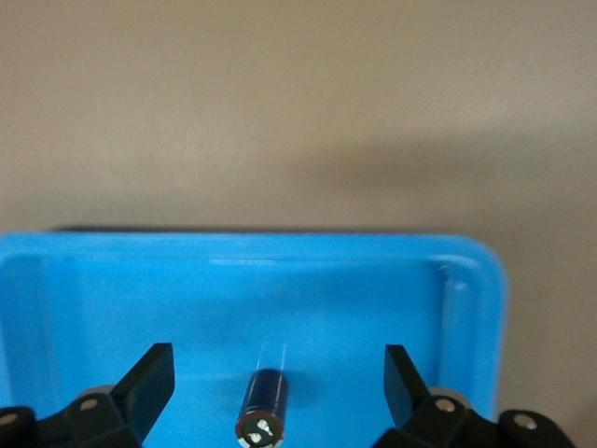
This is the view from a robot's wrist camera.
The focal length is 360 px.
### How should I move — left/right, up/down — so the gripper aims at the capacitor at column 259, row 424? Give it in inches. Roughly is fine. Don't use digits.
one inch left and two inches down

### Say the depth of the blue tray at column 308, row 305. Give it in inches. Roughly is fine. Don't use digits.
ten inches

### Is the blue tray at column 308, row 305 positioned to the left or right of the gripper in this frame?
right

